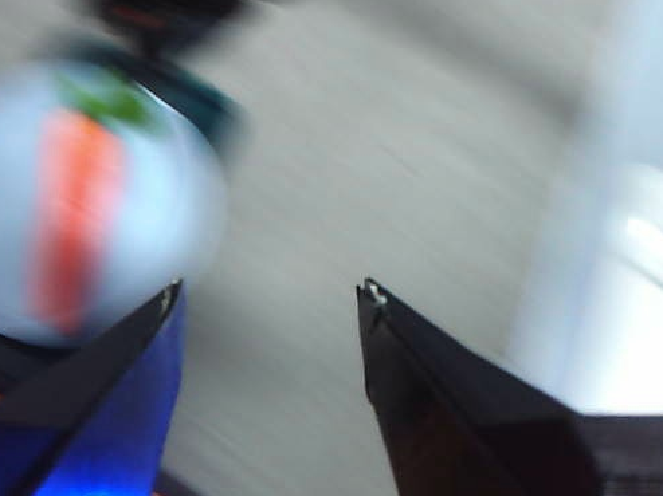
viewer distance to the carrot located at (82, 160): 47 centimetres
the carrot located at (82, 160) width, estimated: 5 centimetres
